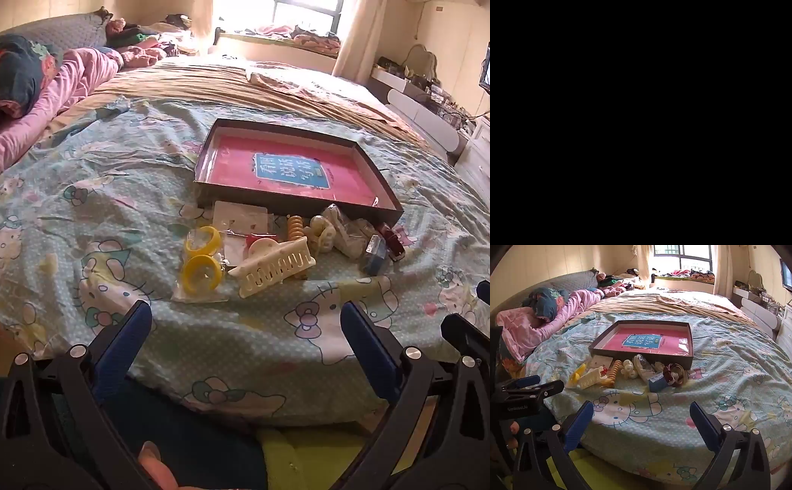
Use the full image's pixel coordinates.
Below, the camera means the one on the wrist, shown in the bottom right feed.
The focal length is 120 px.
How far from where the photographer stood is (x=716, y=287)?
178.9 cm

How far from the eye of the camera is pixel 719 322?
49.0 cm

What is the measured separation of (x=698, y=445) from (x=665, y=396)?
112 millimetres

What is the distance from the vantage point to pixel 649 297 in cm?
106.6

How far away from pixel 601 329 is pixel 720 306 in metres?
0.912

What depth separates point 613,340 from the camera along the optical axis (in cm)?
43.9

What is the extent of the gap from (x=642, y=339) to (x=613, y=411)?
0.889ft

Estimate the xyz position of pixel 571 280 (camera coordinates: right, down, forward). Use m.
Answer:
(-1.094, -1.388, 1.284)

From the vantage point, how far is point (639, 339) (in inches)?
16.17

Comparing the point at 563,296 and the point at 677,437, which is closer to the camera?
the point at 677,437

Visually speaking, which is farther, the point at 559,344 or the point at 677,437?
the point at 559,344

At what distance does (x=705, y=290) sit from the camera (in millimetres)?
2037

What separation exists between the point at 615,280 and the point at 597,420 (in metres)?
2.358

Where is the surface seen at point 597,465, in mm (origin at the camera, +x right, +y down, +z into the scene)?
(-93, 207, 176)

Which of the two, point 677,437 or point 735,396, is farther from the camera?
point 735,396

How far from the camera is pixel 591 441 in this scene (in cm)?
19.4

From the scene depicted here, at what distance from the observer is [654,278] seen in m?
2.265
